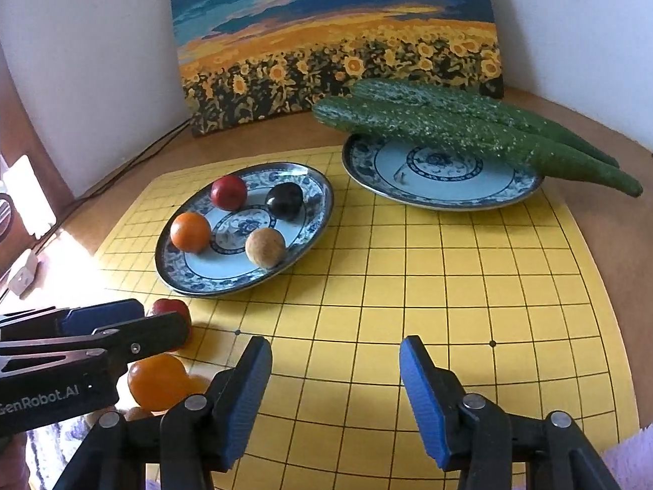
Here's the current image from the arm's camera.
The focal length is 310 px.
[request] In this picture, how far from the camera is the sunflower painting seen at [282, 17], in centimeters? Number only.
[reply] 33.2
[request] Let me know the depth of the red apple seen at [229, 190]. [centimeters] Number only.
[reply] 23.2
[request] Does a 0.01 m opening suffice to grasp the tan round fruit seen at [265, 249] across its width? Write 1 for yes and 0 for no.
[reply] 0
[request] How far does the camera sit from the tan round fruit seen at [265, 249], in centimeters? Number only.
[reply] 18.0
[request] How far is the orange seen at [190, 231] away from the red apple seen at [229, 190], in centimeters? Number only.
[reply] 4.9
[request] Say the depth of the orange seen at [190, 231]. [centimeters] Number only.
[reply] 20.4
